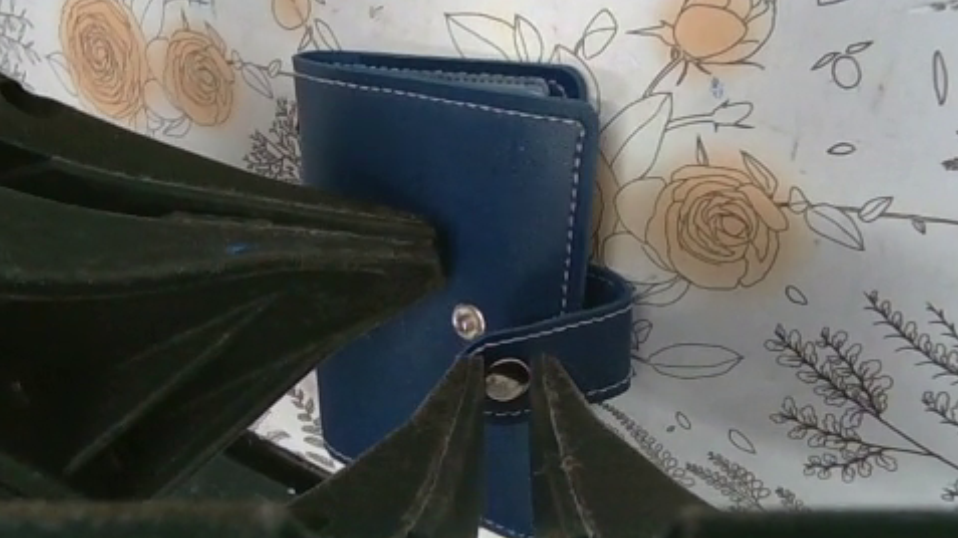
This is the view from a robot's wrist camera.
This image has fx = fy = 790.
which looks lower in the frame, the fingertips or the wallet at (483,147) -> The fingertips.
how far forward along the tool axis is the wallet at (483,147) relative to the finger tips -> Approximately 3.9 cm.
